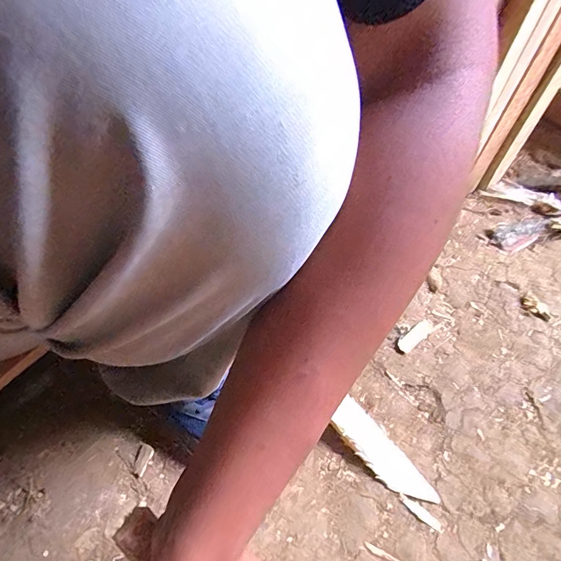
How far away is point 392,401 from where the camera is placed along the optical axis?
51.0 centimetres

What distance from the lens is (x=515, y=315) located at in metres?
0.576

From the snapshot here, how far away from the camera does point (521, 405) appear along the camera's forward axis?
0.500 m

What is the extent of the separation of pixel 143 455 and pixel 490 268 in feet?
1.924

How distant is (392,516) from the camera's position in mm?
432

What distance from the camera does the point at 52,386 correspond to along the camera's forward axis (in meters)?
0.502

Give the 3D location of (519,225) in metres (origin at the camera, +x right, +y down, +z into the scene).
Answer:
(0.423, -0.098, 0.678)

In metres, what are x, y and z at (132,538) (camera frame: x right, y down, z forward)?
(-0.083, 0.145, 0.215)

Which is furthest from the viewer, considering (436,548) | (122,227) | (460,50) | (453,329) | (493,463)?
(453,329)

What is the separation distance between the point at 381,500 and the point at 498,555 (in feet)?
0.414

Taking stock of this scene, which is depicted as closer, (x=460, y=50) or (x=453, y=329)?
(x=460, y=50)

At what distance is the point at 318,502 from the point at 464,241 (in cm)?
48.6

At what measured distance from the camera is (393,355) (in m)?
0.547

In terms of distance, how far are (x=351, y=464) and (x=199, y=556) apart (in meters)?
0.337

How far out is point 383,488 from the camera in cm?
44.8

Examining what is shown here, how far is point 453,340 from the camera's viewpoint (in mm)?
562

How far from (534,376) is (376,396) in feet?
0.717

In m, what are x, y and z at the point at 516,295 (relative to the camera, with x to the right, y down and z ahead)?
(0.365, 0.023, 0.592)

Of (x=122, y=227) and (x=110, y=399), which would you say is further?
(x=110, y=399)

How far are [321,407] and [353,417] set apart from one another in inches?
12.83

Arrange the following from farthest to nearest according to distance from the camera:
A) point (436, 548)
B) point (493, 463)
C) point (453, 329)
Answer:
1. point (453, 329)
2. point (493, 463)
3. point (436, 548)

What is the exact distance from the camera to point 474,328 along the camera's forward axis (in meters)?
0.570

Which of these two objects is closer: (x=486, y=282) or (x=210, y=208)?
(x=210, y=208)
